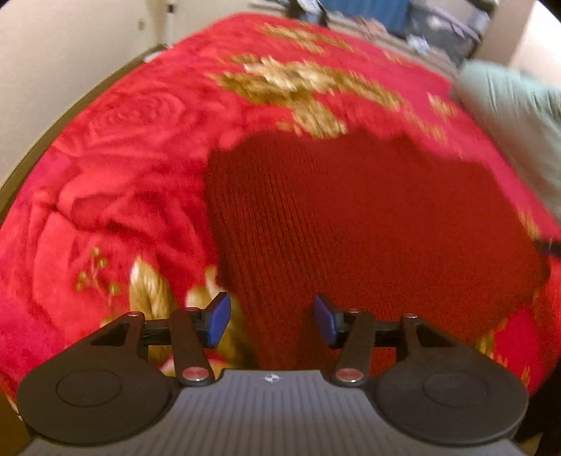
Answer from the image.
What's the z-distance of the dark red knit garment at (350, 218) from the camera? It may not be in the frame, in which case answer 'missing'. 0.233 metres
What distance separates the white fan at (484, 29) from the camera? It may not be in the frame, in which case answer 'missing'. missing
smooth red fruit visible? no
